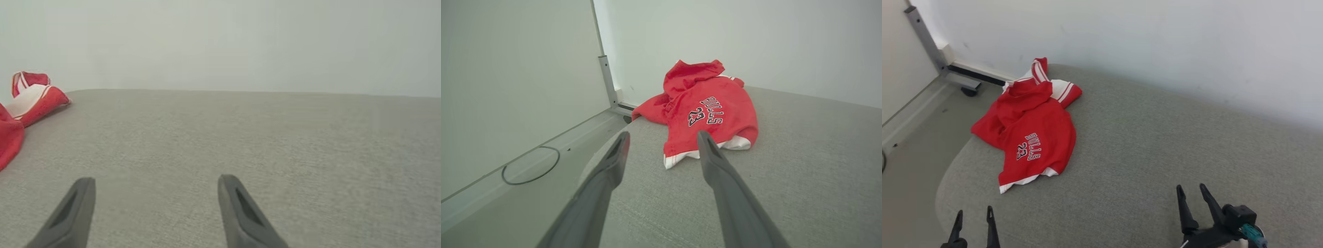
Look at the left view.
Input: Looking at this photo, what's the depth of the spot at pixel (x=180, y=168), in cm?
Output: 28.1
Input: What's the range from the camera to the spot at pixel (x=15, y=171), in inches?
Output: 12.5
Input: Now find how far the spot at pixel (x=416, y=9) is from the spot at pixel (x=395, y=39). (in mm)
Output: 44
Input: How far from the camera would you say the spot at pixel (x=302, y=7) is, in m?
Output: 0.552
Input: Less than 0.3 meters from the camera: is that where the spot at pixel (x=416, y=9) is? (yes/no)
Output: no
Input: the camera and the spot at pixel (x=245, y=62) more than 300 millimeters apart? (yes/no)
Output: yes
